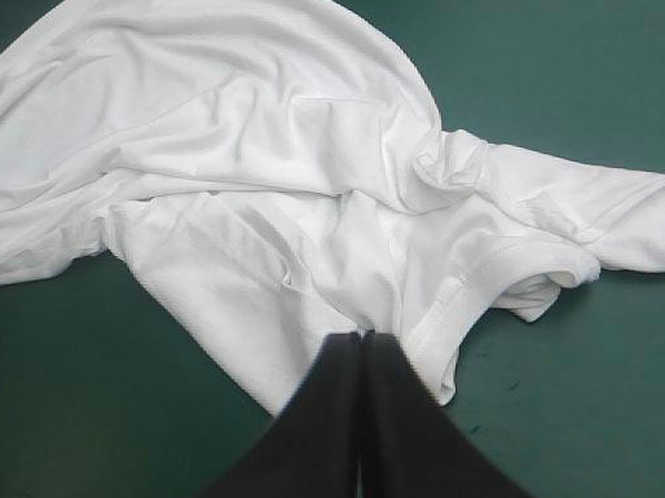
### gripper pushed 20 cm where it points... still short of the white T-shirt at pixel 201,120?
Yes.

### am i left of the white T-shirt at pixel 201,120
No.

